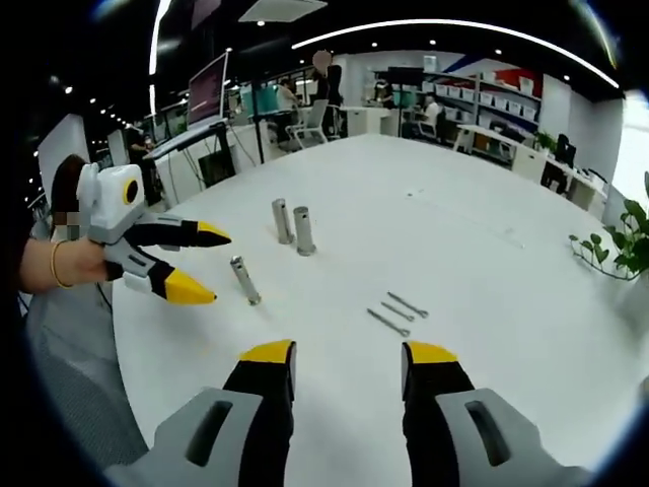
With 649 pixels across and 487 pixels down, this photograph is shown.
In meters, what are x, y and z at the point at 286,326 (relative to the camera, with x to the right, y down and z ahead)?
(-0.052, 0.080, 0.203)

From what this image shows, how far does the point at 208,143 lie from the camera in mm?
1497

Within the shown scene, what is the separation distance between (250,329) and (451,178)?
57.6cm

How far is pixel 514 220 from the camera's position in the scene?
1.136ft

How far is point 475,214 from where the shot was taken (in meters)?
0.36

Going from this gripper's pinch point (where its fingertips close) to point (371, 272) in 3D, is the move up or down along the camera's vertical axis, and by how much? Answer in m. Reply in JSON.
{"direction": "up", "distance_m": 0.031}

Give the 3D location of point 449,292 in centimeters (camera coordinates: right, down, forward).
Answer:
(13.2, 5.4, 22.6)

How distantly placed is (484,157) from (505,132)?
1.16 meters

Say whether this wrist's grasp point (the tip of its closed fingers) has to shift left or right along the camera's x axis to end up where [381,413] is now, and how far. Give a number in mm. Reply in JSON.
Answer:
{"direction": "right", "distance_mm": 31}

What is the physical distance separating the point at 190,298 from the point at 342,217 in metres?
0.27

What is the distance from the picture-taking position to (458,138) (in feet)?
7.88

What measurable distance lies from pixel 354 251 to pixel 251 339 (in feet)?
0.56

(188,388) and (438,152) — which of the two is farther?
(438,152)

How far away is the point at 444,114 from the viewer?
10.693ft

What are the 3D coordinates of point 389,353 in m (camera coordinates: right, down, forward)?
(0.048, 0.098, 0.177)

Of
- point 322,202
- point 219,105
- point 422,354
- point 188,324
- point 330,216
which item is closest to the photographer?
point 422,354

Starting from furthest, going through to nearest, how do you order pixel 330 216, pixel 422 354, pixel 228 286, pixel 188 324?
1. pixel 330 216
2. pixel 228 286
3. pixel 188 324
4. pixel 422 354

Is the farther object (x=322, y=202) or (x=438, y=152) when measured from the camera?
(x=438, y=152)

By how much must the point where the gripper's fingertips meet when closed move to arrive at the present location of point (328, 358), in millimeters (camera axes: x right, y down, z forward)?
(-13, 39, 51)

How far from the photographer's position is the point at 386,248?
0.29m

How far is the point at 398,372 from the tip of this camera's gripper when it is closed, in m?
0.08

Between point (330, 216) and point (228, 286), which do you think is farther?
point (330, 216)

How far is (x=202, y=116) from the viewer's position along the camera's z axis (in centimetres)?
53.3

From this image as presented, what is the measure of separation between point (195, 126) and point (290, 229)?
69.3 cm

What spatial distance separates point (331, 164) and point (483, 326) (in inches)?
21.02

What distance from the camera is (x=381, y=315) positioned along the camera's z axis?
0.21 metres

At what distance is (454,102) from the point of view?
3628 millimetres
